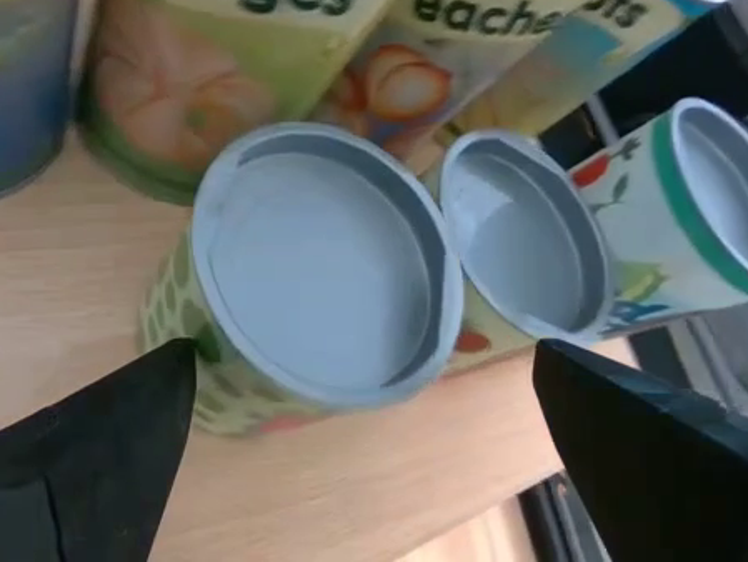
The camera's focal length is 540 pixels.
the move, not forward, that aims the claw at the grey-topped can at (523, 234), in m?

Right: 0.046 m; up: 0.011 m.

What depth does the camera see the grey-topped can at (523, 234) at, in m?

Approximately 0.151 m.

